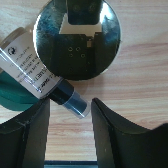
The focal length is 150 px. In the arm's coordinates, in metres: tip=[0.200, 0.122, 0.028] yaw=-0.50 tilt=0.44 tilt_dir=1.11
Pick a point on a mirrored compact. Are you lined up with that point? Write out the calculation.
Mirrored compact: at (77, 38)
Going straight down, the gripper lands at: (71, 100)
Gap right in the picture: about 0.005 m
Gap up in the picture: about 0.063 m
Picture right, in the arm's axes = (cos(yaw), sin(yaw)) = (cos(-0.50), sin(-0.50)) = (0.878, -0.479)
Picture up, in the arm's axes = (-sin(yaw), cos(yaw)) = (0.479, 0.878)
Move = gap right * picture right + gap up * picture up = 0.005 * (0.878, -0.479) + 0.063 * (0.479, 0.878) = (0.035, 0.053) m
New position = tip + move = (0.200, 0.122) + (0.035, 0.053) = (0.235, 0.175) m
Distance to move = sqrt(0.035^2 + 0.053^2) = 0.064 m
Lined up (within 0.02 m)? 0.064 >= 0.02, so no
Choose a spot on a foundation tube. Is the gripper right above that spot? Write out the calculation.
Foundation tube: at (29, 71)
Going straight down, the gripper lands at: (71, 100)
Gap right in the picture: about -0.029 m
Gap up in the picture: about 0.039 m
Picture right, in the arm's axes = (cos(yaw), sin(yaw)) = (cos(-0.50), sin(-0.50)) = (0.878, -0.479)
Picture up, in the arm's axes = (-sin(yaw), cos(yaw)) = (0.479, 0.878)
Move = gap right * picture right + gap up * picture up = -0.029 * (0.878, -0.479) + 0.039 * (0.479, 0.878) = (-0.007, 0.048) m
New position = tip + move = (0.200, 0.122) + (-0.007, 0.048) = (0.193, 0.170) m
Distance to move = sqrt((-0.007)^2 + 0.048^2) = 0.049 m
Lined up (within 0.02 m)? 0.049 >= 0.02, so no
